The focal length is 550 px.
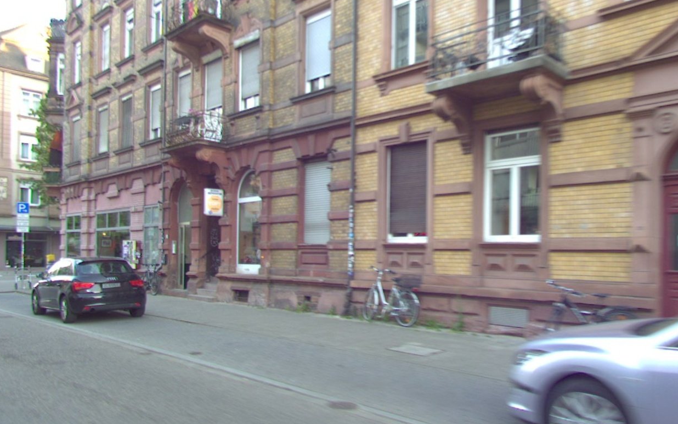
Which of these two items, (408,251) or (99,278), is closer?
(408,251)

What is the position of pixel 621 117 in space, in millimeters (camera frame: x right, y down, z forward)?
(4459, -1448, 8381)

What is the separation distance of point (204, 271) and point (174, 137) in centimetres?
410

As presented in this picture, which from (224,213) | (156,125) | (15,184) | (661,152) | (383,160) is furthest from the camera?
(15,184)

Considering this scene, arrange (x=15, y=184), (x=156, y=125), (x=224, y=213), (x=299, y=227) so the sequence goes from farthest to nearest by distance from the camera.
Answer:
(x=15, y=184) > (x=156, y=125) > (x=224, y=213) > (x=299, y=227)

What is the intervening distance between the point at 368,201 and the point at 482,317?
149 inches

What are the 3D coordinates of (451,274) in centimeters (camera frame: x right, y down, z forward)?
(222, 118, 1056)

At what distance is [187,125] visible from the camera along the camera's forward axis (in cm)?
1657

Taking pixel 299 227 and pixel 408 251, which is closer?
pixel 408 251

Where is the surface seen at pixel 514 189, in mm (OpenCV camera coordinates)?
(3619, -445, 11012)

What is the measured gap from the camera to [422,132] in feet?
37.1

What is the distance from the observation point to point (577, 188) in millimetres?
8788

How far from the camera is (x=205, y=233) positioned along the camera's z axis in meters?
17.7

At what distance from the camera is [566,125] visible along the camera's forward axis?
9.01 metres

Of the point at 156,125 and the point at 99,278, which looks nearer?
the point at 99,278

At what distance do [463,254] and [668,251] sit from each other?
11.6ft

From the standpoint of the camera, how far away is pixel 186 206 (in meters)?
19.6

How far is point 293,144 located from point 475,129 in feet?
18.1

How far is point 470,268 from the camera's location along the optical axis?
33.5ft

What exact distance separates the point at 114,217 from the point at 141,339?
52.9 feet

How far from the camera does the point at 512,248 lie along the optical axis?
31.6 feet

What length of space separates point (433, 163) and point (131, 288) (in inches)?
290

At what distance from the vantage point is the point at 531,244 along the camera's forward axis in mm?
9279
